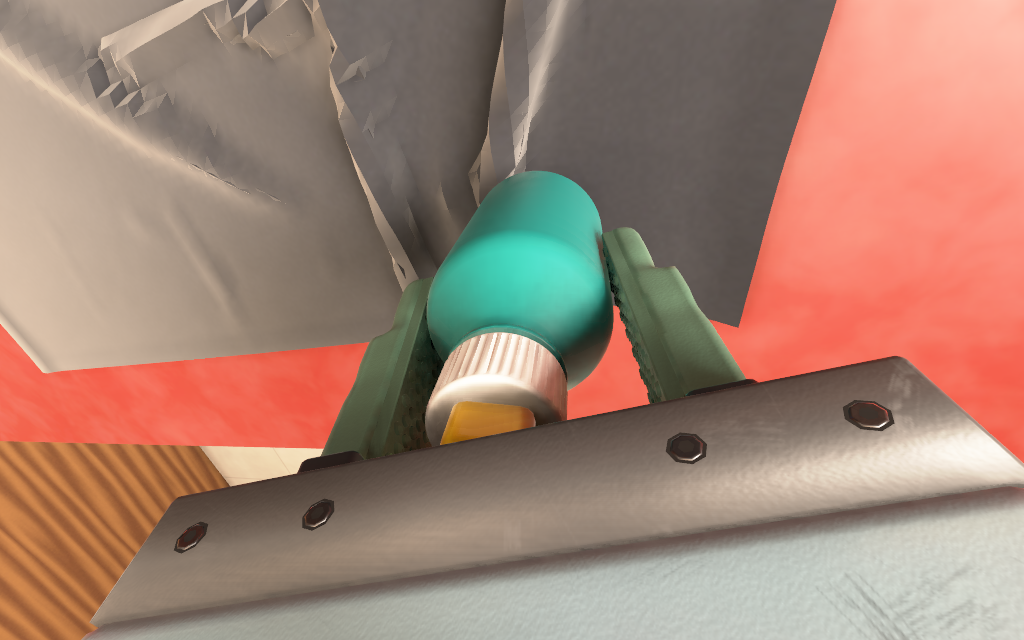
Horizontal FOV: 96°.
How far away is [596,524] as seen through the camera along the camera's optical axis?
0.053 meters

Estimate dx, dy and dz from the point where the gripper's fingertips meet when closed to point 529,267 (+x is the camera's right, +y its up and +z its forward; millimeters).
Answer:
(0, 0, -41)

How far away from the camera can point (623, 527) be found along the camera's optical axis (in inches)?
2.03

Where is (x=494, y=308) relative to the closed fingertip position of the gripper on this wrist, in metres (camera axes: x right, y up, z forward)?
(-0.008, -0.010, -0.044)

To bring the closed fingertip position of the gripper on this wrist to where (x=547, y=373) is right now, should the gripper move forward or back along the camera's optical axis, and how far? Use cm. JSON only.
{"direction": "back", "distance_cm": 6.1}

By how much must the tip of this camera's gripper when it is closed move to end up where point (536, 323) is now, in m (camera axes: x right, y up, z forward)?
(0.002, -0.014, -0.045)

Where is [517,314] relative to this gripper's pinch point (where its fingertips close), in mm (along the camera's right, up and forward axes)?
(-2, -11, -46)

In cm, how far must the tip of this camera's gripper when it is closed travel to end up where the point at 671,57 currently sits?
12.4

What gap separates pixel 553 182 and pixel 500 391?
0.102 m

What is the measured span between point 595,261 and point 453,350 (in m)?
0.046

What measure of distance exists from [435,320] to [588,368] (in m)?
0.042

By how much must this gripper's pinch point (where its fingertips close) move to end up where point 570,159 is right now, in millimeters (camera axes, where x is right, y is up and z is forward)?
(25, 66, 76)

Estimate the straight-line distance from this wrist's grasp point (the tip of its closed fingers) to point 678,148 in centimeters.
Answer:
11.5

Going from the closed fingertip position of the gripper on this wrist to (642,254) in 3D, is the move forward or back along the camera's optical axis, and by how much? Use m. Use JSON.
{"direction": "back", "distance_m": 0.027}

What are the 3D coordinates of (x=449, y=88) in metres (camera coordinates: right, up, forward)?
(-0.030, 0.112, 0.226)

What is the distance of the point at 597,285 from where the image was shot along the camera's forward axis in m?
0.117

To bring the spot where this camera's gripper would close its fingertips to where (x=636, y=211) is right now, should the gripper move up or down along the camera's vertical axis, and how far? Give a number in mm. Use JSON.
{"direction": "up", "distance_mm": 41}

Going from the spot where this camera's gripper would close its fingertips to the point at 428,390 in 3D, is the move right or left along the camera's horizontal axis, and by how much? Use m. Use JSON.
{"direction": "left", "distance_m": 0.026}

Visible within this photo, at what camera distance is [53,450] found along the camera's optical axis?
5.166 ft

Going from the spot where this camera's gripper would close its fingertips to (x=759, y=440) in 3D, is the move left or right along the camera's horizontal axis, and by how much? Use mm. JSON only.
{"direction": "right", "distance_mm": 26}
